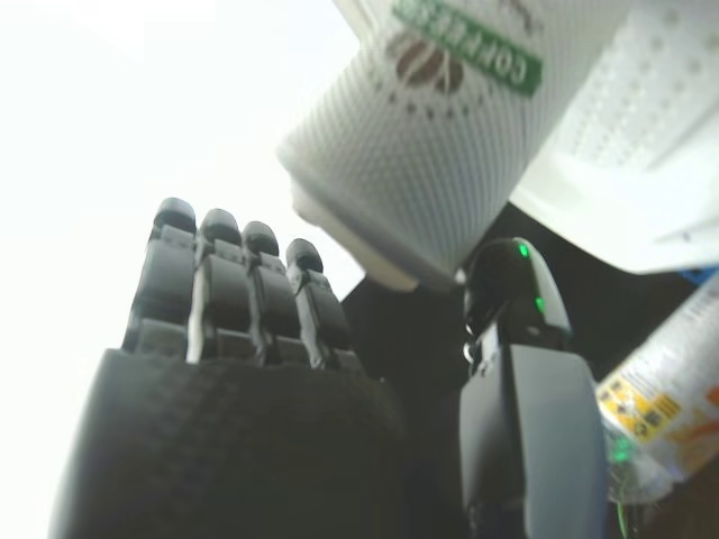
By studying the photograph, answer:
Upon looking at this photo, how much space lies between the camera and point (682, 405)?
0.220m
